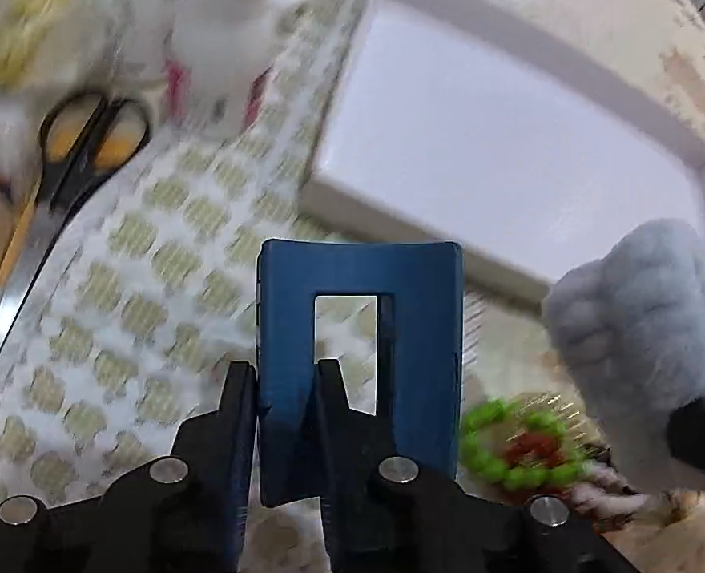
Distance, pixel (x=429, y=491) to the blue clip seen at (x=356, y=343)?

14 cm.

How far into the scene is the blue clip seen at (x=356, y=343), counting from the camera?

22 cm.

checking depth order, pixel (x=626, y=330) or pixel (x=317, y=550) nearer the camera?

Pixel (x=626, y=330).

